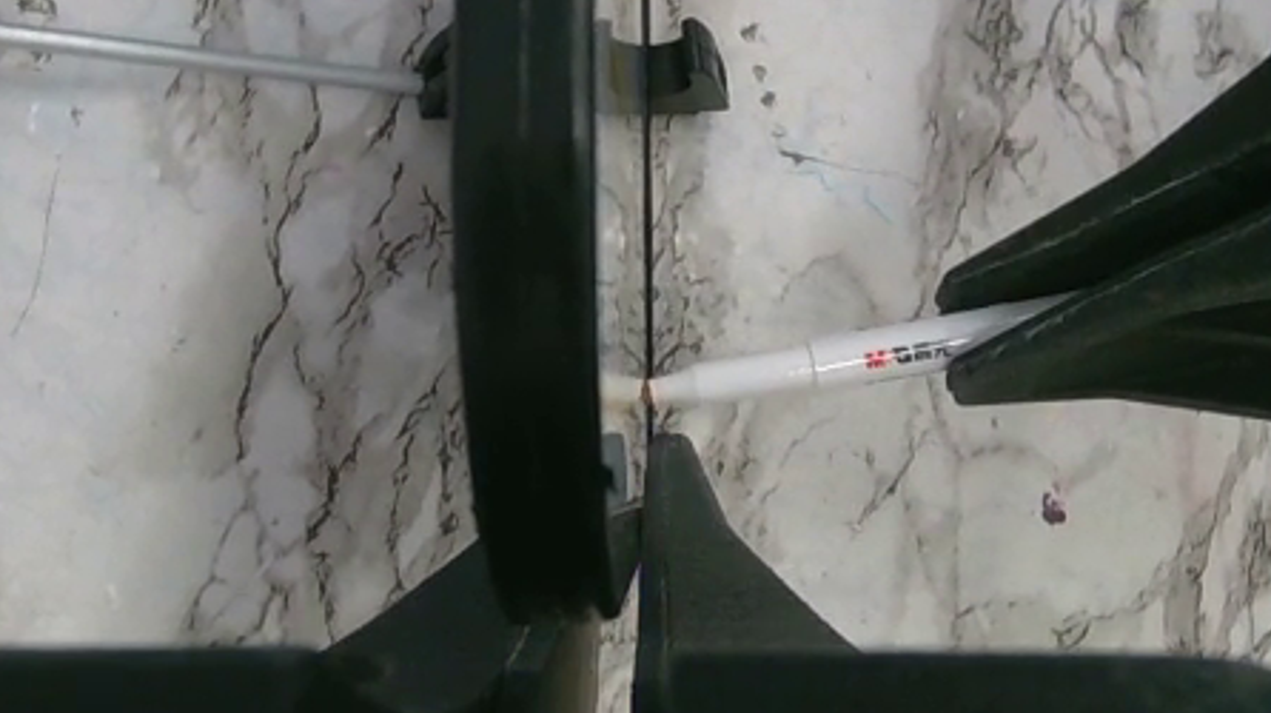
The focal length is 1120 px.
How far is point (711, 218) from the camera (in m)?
0.28
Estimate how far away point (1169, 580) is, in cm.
32.1
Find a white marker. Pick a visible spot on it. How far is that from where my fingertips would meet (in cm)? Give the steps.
Where the fingertips would meet: at (628, 461), depth ~ 14.9 cm
White marker: at (901, 349), depth ~ 19.6 cm
Forward = object depth - fingertip depth = 19.6 - 14.9 = 4.7 cm
Right of the fingertips ~ 4.6 cm
Down from the fingertips ~ -1.4 cm
Distance = sqrt(forward**2 + right**2 + down**2) = sqrt(4.7**2 + 4.6**2 + (-1.4)**2) = 6.7 cm
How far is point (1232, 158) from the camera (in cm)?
17.0
